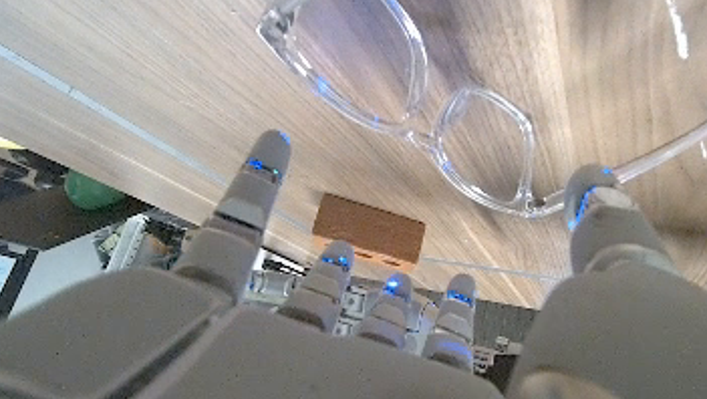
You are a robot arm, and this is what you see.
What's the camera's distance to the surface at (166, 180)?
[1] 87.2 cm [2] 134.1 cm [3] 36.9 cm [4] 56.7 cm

[4] 56.7 cm

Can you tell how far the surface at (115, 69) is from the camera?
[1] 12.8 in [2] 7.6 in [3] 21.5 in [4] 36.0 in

[1] 12.8 in

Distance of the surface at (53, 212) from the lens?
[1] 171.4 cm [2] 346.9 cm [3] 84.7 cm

[3] 84.7 cm

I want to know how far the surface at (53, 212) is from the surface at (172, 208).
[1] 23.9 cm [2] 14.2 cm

[1] 23.9 cm

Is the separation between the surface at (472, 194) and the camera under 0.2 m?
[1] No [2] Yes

[1] No

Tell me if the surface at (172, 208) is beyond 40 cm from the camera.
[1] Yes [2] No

[1] Yes

